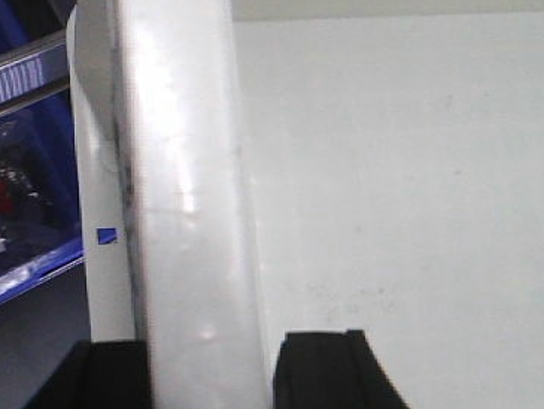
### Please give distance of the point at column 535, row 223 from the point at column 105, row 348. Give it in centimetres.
It comes to 30.1 cm.

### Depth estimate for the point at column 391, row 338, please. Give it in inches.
Somewhere near 12.9 in.

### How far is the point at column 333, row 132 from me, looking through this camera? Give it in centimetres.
Depth: 33.9 cm.

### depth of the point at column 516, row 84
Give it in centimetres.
It's roughly 36.8 cm from the lens.

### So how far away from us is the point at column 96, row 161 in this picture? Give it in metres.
Roughly 0.229 m from the viewpoint.

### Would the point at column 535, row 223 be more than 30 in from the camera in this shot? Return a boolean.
False

